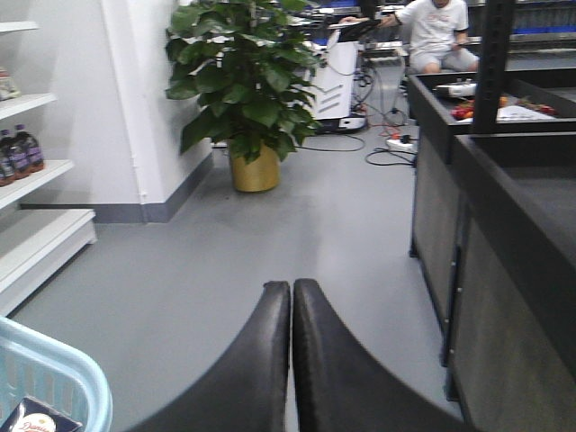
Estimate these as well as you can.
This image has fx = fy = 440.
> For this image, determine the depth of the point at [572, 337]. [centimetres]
That's 52.5 centimetres.
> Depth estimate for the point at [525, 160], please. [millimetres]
The depth is 986 millimetres.
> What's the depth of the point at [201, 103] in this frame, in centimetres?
Somewhere near 251.2 centimetres.
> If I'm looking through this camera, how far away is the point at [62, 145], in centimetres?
Its depth is about 230.7 centimetres.
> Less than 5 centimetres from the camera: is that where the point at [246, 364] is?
No.
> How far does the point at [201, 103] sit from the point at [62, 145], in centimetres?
Somewhere around 74.9 centimetres.
